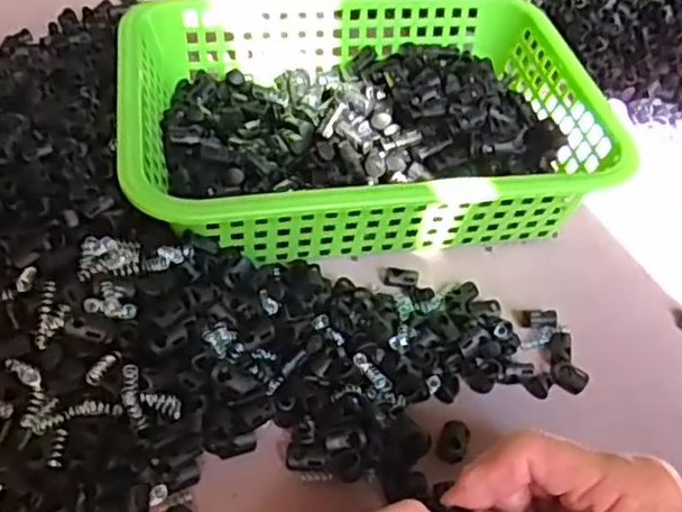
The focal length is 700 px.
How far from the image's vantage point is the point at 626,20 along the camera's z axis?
641 mm

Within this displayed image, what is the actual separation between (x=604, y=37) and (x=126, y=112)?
1.439 ft

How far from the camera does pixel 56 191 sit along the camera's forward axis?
40.0 centimetres

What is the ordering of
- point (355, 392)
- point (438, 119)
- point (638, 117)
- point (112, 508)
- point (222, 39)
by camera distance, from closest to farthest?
1. point (112, 508)
2. point (355, 392)
3. point (438, 119)
4. point (222, 39)
5. point (638, 117)

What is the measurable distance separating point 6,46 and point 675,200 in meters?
0.54

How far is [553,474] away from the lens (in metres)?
0.26

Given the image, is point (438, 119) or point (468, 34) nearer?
point (438, 119)

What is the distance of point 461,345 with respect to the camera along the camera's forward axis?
0.39 m

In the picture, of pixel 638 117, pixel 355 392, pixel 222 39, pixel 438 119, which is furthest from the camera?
pixel 638 117

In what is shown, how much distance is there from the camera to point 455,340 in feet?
1.27

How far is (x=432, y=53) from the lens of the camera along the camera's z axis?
0.54m

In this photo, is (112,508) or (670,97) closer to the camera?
(112,508)

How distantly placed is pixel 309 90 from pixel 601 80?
0.28m

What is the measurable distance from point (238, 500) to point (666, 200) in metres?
0.39

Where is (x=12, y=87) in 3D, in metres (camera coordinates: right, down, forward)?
(-0.222, -0.114, 0.481)

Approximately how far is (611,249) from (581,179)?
8.3 cm

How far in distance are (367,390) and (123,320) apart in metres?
0.12

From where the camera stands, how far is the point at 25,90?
1.603ft

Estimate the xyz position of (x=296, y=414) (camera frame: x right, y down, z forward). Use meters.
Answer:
(-0.023, 0.081, 0.358)

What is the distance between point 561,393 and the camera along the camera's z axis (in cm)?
39.0

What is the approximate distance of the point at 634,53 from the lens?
2.041 ft

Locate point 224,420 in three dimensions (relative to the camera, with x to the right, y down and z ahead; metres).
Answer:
(-0.057, 0.080, 0.342)

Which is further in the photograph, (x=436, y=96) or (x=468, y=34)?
(x=468, y=34)
